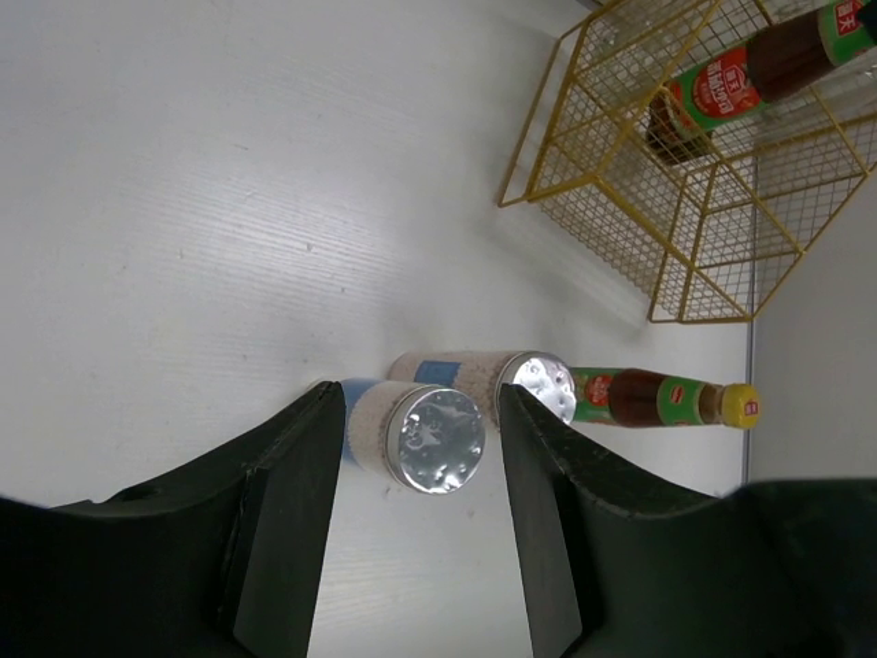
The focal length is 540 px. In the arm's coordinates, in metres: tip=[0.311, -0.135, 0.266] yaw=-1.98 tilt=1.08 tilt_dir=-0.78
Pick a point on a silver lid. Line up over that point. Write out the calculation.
Silver lid: pixel (436, 425)
Spot straight below the gripper: (223, 386)
Error right in the picture ≈ 0.076 m
Error up in the picture ≈ -0.019 m
Picture right, in the arm's axes = (cos(yaw), sin(yaw)) = (cos(-1.98), sin(-1.98)) = (-0.398, -0.917)
Picture up, in the arm's axes = (-sin(yaw), cos(yaw)) = (0.917, -0.398)
Move = error right × picture right + error up × picture up = 0.076 × (-0.398, -0.917) + (-0.019) × (0.917, -0.398) = (-0.048, -0.062) m
New position = tip + move = (0.311, -0.135) + (-0.048, -0.062) = (0.263, -0.197) m
Length of the move = √((-0.048)² + (-0.062)²) = 0.078 m
Lined up before moving (within 0.02 m)? 0.078 ≥ 0.02, so no
